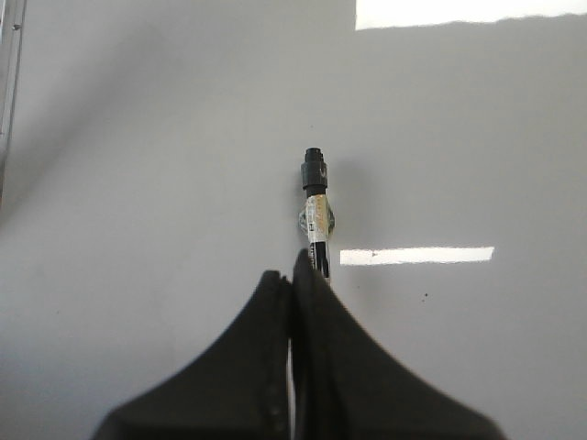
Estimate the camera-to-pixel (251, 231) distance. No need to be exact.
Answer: 0.38 metres.
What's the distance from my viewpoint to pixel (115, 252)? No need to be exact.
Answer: 0.38 metres.
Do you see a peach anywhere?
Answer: No.
